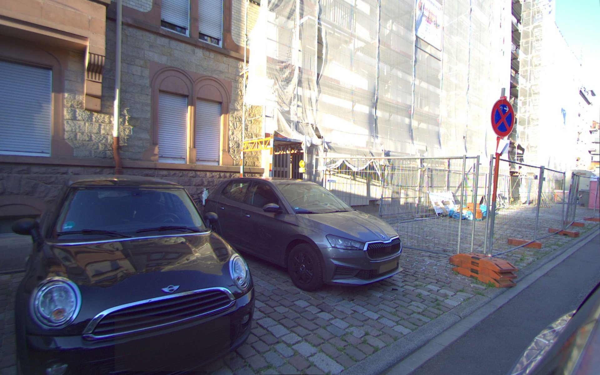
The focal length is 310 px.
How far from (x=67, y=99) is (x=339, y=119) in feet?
28.2

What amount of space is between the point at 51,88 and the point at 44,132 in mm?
937

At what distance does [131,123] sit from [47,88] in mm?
1686

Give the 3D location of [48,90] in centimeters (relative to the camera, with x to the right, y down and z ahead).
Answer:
(-534, -194, 668)

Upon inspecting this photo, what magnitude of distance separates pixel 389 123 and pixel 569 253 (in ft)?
27.6

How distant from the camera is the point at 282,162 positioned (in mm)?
11423

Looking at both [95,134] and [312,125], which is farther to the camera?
[312,125]

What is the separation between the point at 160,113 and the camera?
26.9ft

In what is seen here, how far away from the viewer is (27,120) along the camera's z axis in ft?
21.3

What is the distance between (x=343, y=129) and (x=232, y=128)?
11.4 ft

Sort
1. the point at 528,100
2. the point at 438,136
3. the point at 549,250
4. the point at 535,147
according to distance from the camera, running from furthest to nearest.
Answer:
the point at 528,100, the point at 535,147, the point at 438,136, the point at 549,250

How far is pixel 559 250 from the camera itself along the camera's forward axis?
7.35 m

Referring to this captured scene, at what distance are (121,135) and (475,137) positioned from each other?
56.2 feet

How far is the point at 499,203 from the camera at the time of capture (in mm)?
17496

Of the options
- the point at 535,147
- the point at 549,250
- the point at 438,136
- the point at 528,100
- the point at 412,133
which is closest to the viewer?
the point at 549,250

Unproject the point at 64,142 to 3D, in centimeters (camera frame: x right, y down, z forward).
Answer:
(-504, -86, 674)

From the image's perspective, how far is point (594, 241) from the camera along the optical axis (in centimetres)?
873

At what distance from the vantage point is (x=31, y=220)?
2.73 m

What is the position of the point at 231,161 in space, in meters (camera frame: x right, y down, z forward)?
(-1.96, -0.64, 9.35)

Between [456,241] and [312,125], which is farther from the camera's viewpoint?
[312,125]

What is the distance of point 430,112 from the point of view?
14.0m

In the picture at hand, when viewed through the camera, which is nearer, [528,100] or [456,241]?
[456,241]

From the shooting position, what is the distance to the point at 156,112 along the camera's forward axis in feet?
26.3
